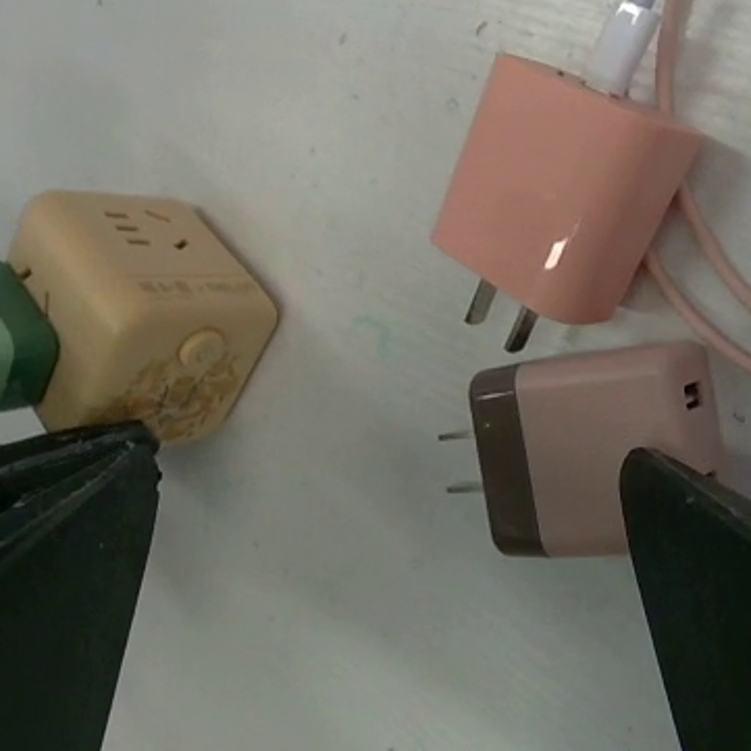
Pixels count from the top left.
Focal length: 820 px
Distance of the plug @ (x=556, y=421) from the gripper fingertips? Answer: 3.7 cm
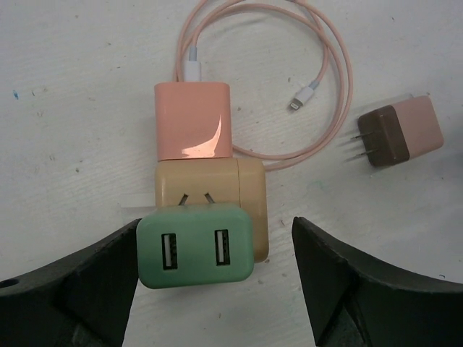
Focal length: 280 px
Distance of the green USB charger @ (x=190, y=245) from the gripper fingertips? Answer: 4.5 cm
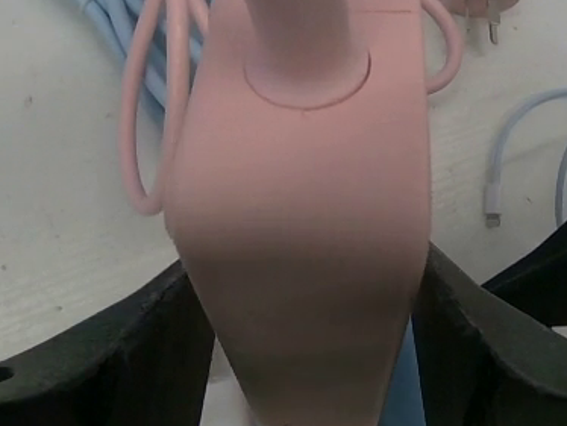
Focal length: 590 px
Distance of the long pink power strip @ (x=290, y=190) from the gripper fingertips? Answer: 7.8 cm
